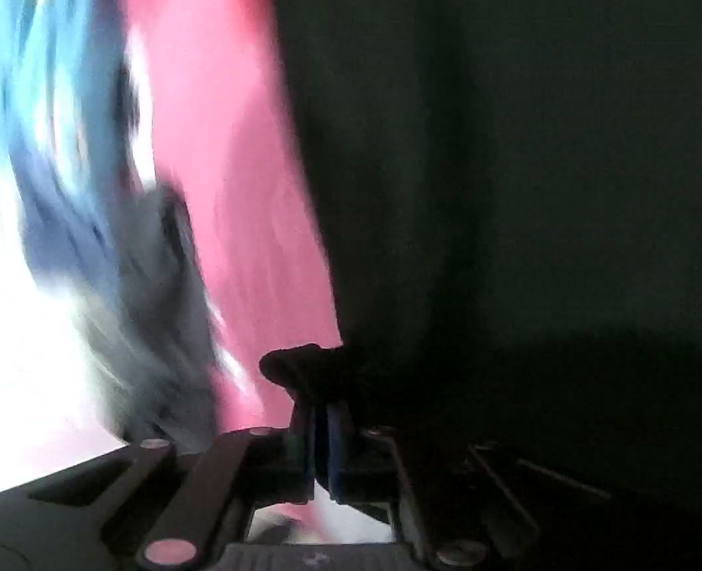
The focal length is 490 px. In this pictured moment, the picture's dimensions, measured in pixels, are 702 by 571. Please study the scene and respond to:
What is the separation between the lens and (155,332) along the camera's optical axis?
0.441 m

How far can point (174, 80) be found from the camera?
1.056ft

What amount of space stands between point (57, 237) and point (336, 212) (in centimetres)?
58.7

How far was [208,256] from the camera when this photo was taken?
370 millimetres

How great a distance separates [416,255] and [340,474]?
0.363 ft

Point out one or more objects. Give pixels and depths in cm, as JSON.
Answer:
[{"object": "black T-shirt", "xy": [540, 150], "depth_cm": 13.0}]

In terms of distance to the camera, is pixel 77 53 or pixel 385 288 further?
pixel 77 53

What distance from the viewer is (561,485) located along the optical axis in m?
0.072

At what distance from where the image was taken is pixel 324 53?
18.4 cm

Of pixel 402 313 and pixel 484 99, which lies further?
pixel 402 313

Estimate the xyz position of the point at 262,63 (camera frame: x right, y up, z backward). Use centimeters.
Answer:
(-4.2, 11.0, -22.1)

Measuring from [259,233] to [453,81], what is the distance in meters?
0.173

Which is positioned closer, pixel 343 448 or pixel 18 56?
pixel 343 448

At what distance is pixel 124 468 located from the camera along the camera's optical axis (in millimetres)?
74

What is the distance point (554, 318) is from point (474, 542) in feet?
0.334

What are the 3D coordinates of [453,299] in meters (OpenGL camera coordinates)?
(0.037, -0.005, -0.176)

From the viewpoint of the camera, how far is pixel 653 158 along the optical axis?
0.336 feet

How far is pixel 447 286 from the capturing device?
176 millimetres
